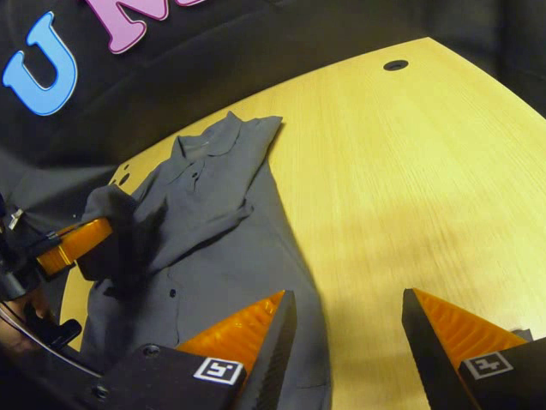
depth from camera for the spot at (162, 71)
A rough figure will do. Answer: 58 cm.
Camera-to-spot at (287, 258) range? A rough figure will do. Answer: 31 cm.
What's the camera depth reading for the spot at (265, 145)? A rough figure will do. Answer: 46 cm.
From the camera's point of view, is the spot at (516, 246) or the spot at (244, 50) farther away? Answer: The spot at (244, 50).
